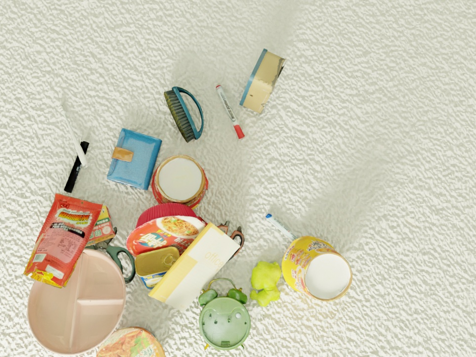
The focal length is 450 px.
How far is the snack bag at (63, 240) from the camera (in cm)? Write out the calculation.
Edges: (79, 198), (43, 283)
Physical span ≈ 20.5 cm
Span in the image = sqrt((79 - 43)^2 + (283 - 198)^2) = 92 px
Depth = focal length * physical span / span in the image = 450 * 20.5 / 92 = 100.3 cm
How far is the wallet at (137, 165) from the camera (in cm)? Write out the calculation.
Edges: (141, 133), (125, 184)
Physical span ≈ 13.1 cm
Span in the image = sqrt((141 - 125)^2 + (184 - 133)^2) = 53 px
Depth = focal length * physical span / span in the image = 450 * 13.1 / 53 = 111.2 cm
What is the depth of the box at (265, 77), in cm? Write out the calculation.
Edges: (274, 54), (248, 108)
Physical span ≈ 14.1 cm
Span in the image = sqrt((274 - 248)^2 + (108 - 54)^2) = 60 px
Depth = focal length * physical span / span in the image = 450 * 14.1 / 60 = 105.8 cm
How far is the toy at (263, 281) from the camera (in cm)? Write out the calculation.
Edges: (265, 261), (265, 306)
Physical span ≈ 10.6 cm
Span in the image = 306 - 261 = 45 px
Depth = focal length * physical span / span in the image = 450 * 10.6 / 45 = 106.0 cm
